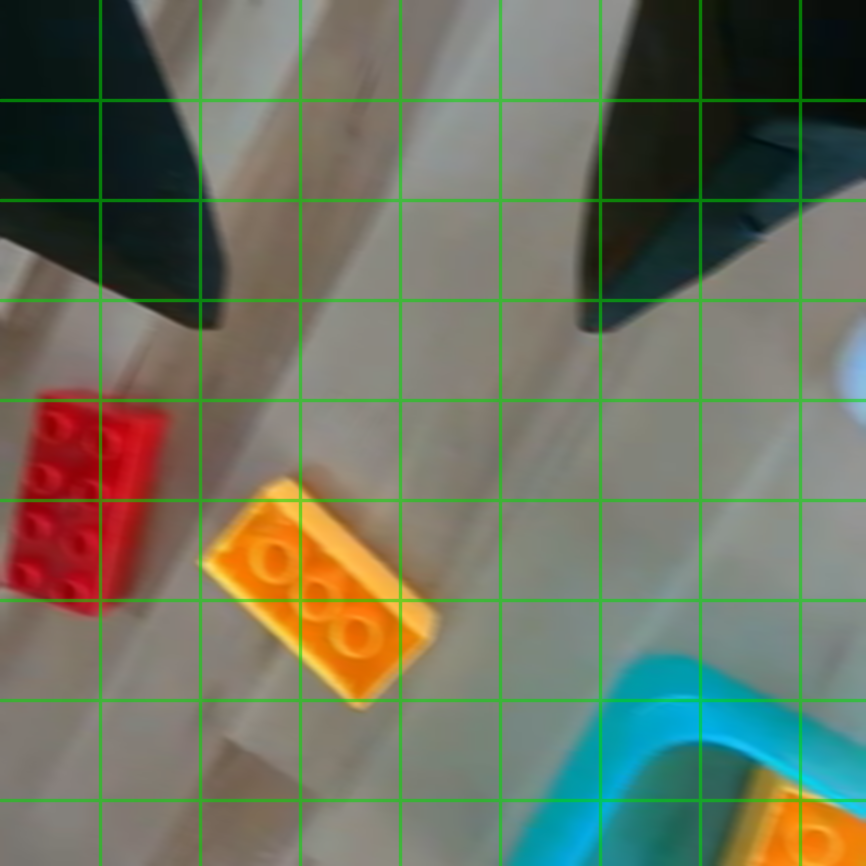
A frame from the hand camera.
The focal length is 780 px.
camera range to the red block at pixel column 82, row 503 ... 232 mm
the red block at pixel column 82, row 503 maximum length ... 65 mm
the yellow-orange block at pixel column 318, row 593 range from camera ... 232 mm
